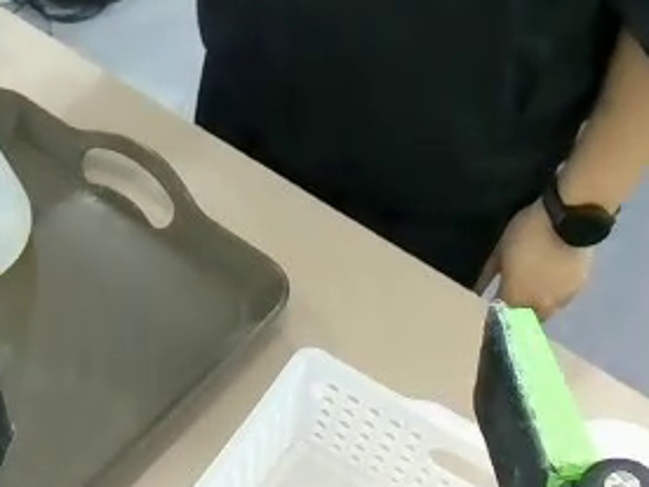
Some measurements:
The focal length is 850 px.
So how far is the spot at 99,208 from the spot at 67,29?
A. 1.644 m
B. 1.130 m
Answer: A.
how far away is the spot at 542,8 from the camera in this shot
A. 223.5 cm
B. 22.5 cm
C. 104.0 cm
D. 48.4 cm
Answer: D.
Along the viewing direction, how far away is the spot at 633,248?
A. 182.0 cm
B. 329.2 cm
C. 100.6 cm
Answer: A.
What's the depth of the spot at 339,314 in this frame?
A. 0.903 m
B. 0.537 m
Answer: B.
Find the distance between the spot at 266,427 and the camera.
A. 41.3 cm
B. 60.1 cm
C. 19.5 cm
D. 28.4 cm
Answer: A.
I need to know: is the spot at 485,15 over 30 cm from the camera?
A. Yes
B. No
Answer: A.
